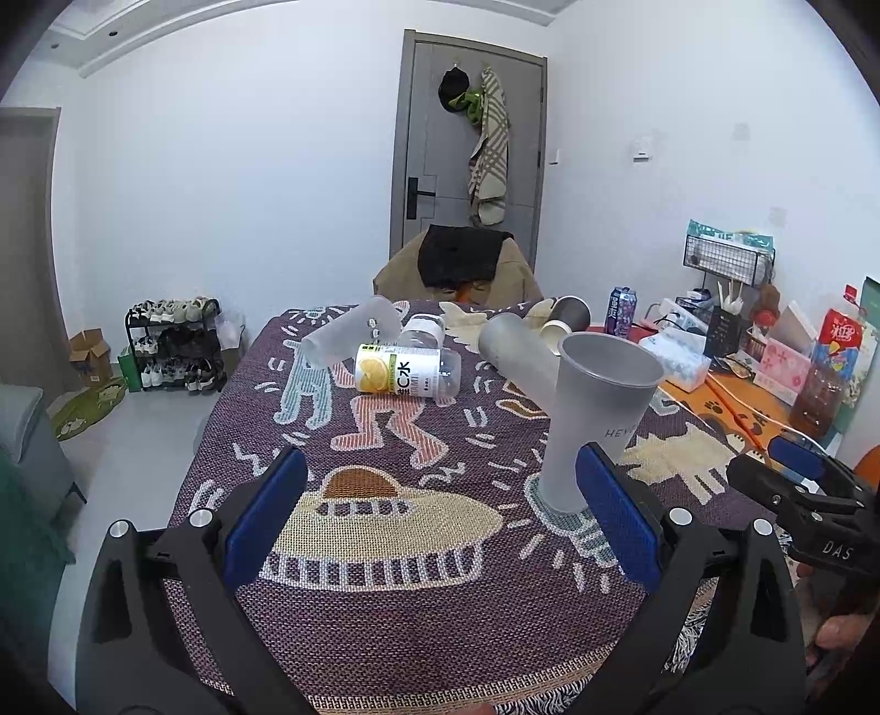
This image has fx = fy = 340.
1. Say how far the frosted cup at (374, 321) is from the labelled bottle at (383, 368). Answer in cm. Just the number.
14
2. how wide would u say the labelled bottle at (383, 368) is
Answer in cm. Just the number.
6
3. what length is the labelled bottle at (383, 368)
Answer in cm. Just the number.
13
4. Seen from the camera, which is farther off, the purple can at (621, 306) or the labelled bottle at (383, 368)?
purple can
